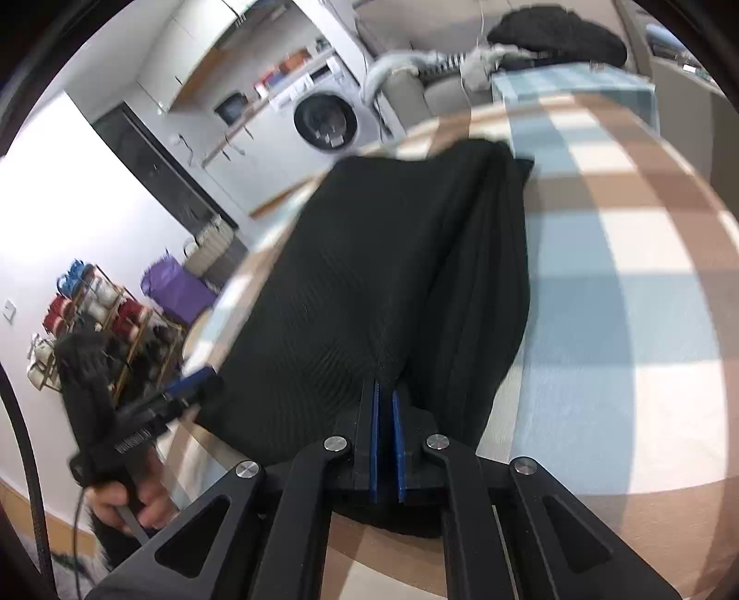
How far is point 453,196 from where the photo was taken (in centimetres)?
20.4

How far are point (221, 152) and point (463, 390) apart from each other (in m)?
2.856

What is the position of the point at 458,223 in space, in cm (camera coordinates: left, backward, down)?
(-5.7, -19.6, -6.9)

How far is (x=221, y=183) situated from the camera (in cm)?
227.4

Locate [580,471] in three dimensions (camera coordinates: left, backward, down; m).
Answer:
(-0.096, -0.096, 0.075)

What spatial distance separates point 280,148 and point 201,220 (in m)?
1.292

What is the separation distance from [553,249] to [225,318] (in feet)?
1.482

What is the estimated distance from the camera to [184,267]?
136.8 centimetres

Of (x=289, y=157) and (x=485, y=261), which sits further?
(x=289, y=157)

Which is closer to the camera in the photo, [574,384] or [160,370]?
[574,384]

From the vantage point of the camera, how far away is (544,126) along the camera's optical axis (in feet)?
0.937

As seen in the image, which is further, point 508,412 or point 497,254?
point 497,254

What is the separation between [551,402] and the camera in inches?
4.90

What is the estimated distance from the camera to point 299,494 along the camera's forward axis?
0.057 metres

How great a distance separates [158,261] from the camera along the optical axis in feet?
4.060

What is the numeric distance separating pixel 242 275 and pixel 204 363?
192 mm

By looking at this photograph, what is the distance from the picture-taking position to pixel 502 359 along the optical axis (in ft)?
0.489

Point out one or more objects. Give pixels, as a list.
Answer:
- shoe rack (93, 314)
